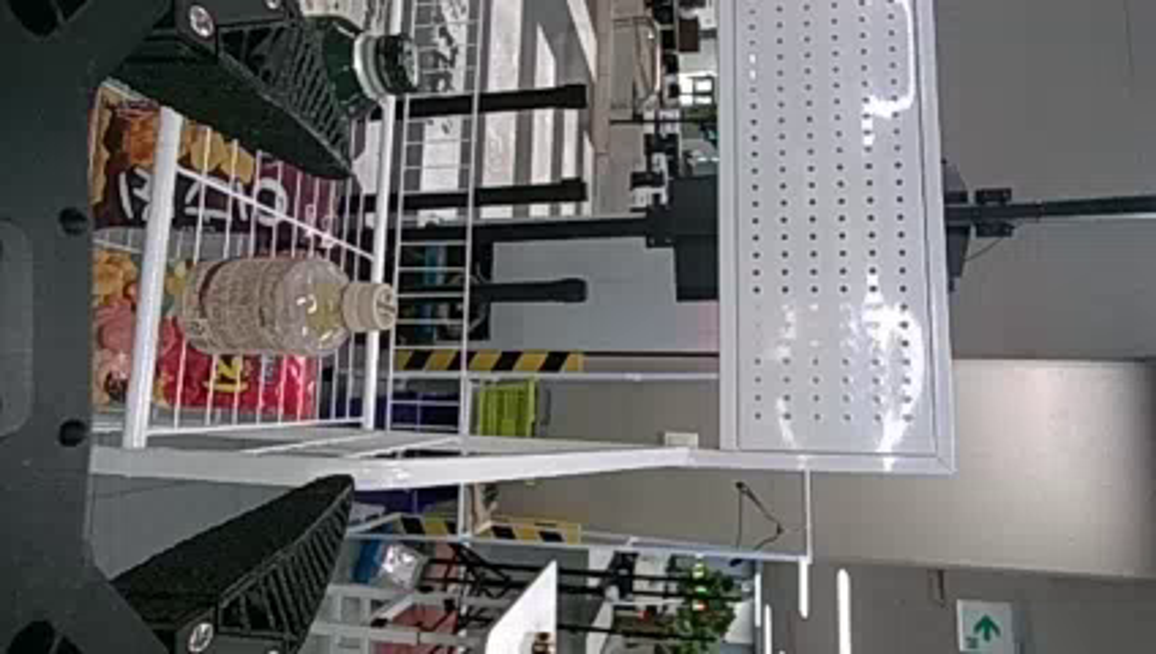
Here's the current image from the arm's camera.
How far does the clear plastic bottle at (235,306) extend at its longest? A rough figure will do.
approximately 137 mm
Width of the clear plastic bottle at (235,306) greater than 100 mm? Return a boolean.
false
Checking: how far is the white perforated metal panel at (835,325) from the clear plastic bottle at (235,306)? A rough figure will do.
approximately 459 mm
